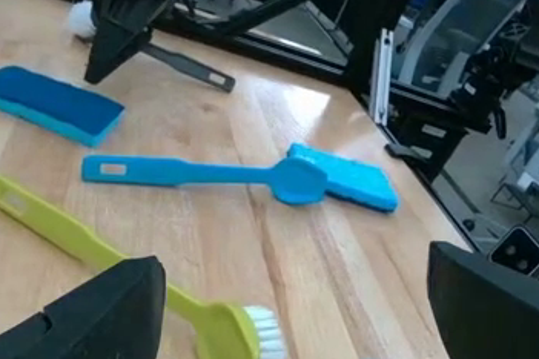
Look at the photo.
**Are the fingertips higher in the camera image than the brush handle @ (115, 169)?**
no

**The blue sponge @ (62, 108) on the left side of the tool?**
yes

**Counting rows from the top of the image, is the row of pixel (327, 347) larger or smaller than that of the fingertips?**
larger

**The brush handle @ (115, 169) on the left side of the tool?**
yes

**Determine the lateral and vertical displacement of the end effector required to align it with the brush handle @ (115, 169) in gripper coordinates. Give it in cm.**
10 cm to the left / 6 cm down

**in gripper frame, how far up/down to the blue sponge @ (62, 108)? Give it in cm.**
3 cm down

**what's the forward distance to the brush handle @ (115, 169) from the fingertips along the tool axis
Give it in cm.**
24 cm

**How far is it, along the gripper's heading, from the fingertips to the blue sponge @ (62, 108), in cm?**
29 cm

